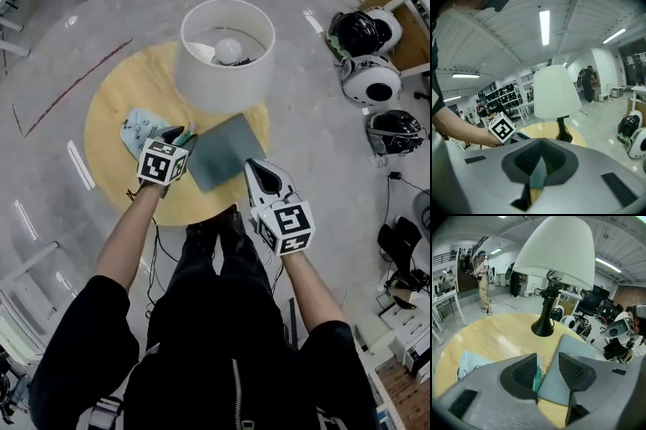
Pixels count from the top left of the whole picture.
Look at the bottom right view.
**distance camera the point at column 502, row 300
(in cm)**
~226.5 cm

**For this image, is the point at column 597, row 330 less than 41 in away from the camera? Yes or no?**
no

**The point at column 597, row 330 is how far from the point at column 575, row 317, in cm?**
~93.9 cm

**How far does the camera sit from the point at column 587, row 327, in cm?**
~101.6 cm

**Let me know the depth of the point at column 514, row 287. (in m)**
~2.377 m

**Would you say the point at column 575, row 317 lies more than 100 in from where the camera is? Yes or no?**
no

